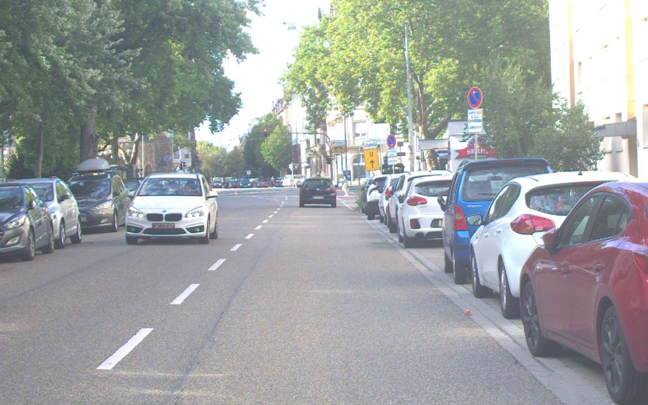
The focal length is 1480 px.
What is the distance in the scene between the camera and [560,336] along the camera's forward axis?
39.4ft

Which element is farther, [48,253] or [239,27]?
[239,27]

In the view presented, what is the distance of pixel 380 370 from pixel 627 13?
4432 centimetres

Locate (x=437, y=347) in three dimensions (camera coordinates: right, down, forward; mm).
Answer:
(1010, 1283, 13179)

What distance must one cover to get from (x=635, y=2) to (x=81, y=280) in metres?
34.6

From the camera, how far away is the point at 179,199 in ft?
107

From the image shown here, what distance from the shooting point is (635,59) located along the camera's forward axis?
2042 inches

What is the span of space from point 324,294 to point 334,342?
17.4 ft

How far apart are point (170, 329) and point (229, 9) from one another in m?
52.4

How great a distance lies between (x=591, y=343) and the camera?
1073 cm

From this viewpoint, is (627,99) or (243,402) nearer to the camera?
(243,402)

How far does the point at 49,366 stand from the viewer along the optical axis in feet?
39.2

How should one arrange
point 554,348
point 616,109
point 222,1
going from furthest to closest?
point 222,1 > point 616,109 > point 554,348

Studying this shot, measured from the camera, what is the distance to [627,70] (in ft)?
180

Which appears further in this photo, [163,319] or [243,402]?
[163,319]

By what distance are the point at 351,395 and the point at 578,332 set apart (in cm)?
183

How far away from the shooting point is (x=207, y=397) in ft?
34.4

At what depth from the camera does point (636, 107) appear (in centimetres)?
5205

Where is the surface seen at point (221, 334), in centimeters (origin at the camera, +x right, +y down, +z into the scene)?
(-99, 126, 1433)

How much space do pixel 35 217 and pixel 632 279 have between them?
63.0 ft

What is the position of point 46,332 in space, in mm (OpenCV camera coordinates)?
(-2692, 1255, 14403)

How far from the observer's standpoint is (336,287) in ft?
65.6

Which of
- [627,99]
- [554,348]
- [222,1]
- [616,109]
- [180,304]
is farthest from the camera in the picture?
[222,1]
